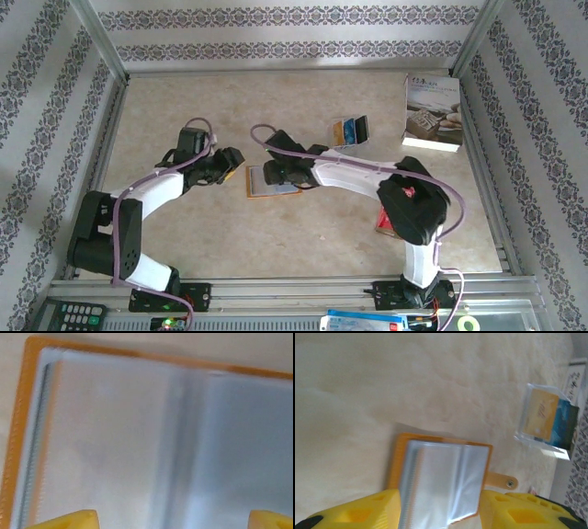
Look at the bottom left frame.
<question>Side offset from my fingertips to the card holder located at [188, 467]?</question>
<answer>0.7 cm right</answer>
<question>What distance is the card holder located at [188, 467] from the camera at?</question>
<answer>13.7 cm</answer>
